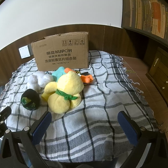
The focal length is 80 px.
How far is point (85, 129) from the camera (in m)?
0.170
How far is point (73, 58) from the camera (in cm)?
29.7
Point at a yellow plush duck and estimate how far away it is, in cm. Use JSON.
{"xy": [65, 93], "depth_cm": 19.2}
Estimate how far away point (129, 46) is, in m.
0.450
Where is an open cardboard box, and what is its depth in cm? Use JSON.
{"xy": [62, 54], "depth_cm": 28.2}
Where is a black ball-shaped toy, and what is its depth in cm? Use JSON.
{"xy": [31, 99], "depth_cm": 17.9}
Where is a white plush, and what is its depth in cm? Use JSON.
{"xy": [39, 80], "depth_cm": 23.0}
